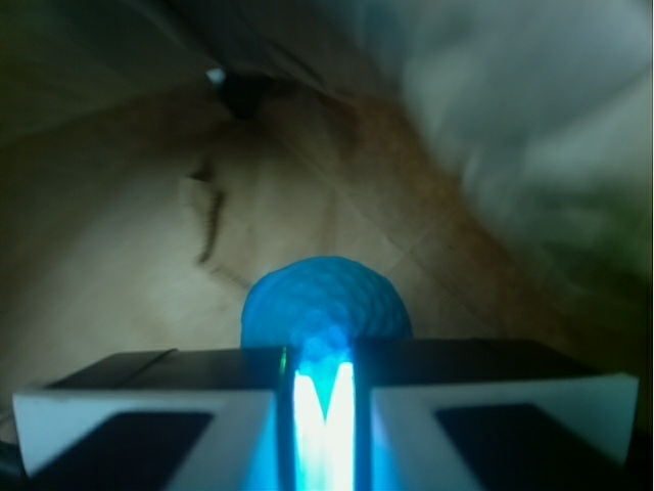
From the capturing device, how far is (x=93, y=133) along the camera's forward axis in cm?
12.1

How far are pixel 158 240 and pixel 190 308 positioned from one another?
29 millimetres

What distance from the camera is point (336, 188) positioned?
0.127 meters

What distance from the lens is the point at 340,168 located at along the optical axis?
12.6 cm

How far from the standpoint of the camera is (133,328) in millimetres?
122

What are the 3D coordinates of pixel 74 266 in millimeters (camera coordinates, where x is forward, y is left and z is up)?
(123, 90, -6)

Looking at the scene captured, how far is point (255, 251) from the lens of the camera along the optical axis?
0.409 feet

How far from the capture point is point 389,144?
12.3 cm

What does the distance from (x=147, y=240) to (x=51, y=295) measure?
42mm

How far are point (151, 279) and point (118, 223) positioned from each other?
0.026 meters

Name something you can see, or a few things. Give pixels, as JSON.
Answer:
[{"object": "blue ball", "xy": [327, 295]}]

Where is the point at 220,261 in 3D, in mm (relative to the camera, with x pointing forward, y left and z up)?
(125, 33, -4)

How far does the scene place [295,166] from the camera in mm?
128

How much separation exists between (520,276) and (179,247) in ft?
0.427

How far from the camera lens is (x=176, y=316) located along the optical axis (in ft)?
0.404
